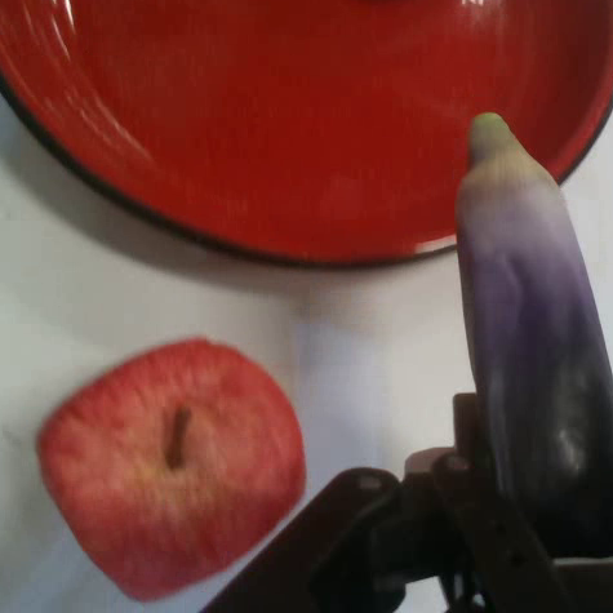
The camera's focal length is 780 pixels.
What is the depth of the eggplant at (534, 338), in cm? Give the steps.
Real size ≈ 2.6 cm
Endpoints: (470, 354), (599, 323)
Size in the image = sqrt((599 - 470)^2 + (354 - 323)^2) = 133 px
Distance = focal length * real size / size in the image = 780 * 2.6 / 133 = 15.2 cm
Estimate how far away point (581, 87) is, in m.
0.317
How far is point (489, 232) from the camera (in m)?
0.157
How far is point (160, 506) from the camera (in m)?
0.206
